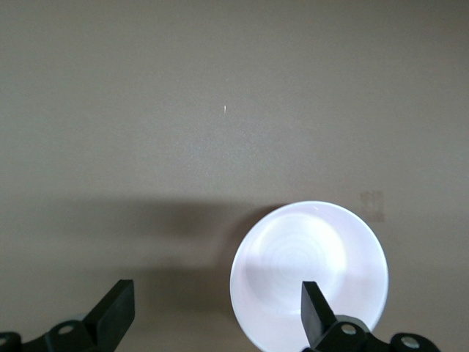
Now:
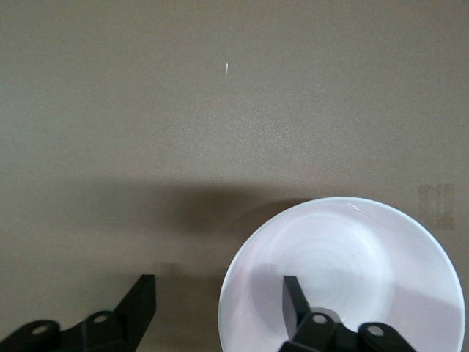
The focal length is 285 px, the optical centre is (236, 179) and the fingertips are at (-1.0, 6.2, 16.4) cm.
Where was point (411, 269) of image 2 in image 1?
[356, 250]
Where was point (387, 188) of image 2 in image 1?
[339, 194]
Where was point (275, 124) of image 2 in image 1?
[261, 150]
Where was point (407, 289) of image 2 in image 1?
[354, 267]
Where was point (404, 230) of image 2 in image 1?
[352, 224]
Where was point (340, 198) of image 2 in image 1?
[307, 202]
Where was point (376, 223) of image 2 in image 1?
[332, 219]
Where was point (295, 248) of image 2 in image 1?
[277, 240]
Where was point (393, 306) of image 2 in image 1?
[345, 279]
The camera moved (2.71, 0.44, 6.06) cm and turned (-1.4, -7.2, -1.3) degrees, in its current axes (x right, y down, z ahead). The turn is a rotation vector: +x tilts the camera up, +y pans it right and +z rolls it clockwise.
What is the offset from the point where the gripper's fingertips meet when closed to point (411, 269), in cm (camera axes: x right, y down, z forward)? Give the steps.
In image 1: (356, 250)
Lens distortion: small
With the camera's turn undone = (356, 250) rotated by (1.4, 7.2, 1.3) degrees = (398, 250)
Disparity in y = 250 - 269 = -19 px
Pixels from centre = 250 - 179 = 71 px
Depth = (focal length · move down - pixels from centre · move ahead) / disparity = (285 · 0.44 - 71 · 6.06) / (-19) = (125.4 - 430.26) / (-19) = -304.86 / (-19) = 16.0 cm
Right of the camera ≈ 9.9 cm
Down from the camera ≈ 5.2 cm
From the fingertips = (right, down, depth) - fingertips = (9.9, 5.2, 16.0) - (-1.0, 6.2, 16.4) = (10.9, -1.0, -0.4) cm
Would closing now pinch that exact spot? no
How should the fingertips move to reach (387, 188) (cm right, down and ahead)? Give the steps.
In image 1: (339, 194)
Lens distortion: small
With the camera's turn undone = (339, 194) rotated by (1.4, 7.2, 1.3) degrees = (381, 191)
Disparity in x = 381 - 387 = -6 px, too small to triangulate
Estimated depth ≈ 17.6 cm
Right of the camera = (x - centre x) · depth / focal length = (387 - 236) · 17.6 / 285 = 9.3 cm
Down from the camera = (y - centre y) · depth / focal length = (188 - 179) · 17.6 / 285 = 0.6 cm
From the fingertips = (right, down, depth) - fingertips = (9.3, 0.6, 17.6) - (-1.0, 6.2, 16.4) = (10.3, -5.6, 1.2) cm
Would closing now pinch that exact spot? no
